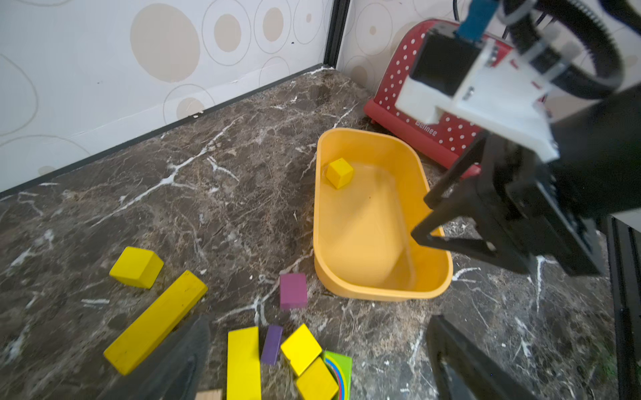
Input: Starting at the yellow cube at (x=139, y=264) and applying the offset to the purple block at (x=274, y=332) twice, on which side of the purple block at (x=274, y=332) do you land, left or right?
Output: Right.
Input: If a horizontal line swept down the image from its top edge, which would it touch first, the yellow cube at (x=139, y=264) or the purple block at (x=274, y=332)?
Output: The yellow cube.
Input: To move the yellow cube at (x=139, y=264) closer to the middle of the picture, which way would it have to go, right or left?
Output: Right.
